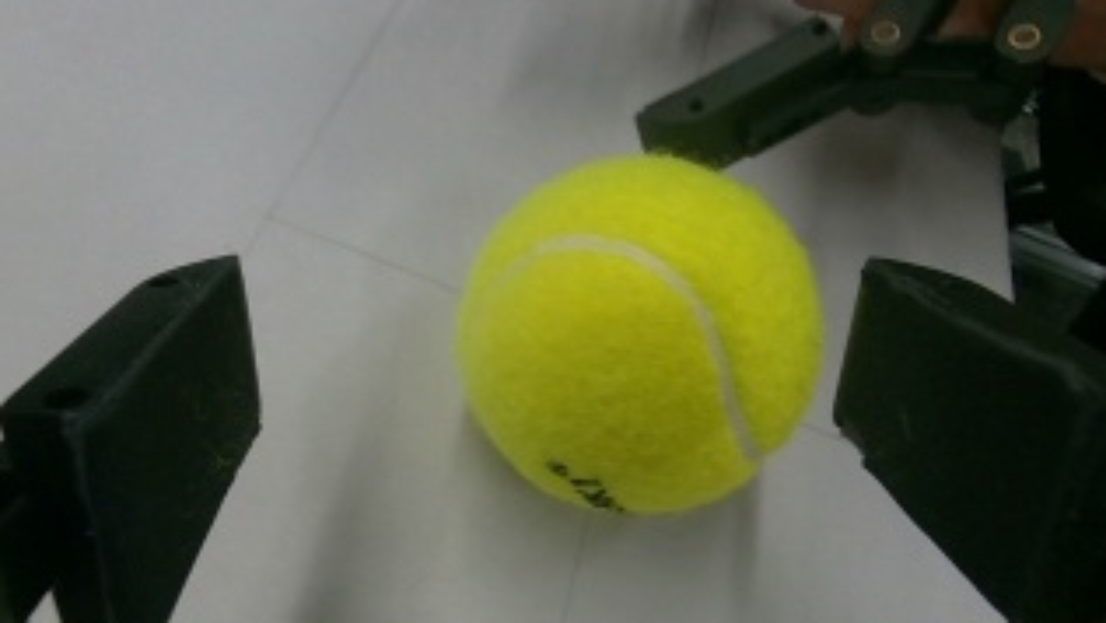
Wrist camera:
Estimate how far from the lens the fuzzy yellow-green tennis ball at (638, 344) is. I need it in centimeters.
~11.5 centimeters

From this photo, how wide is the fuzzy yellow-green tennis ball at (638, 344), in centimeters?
~6.2 centimeters

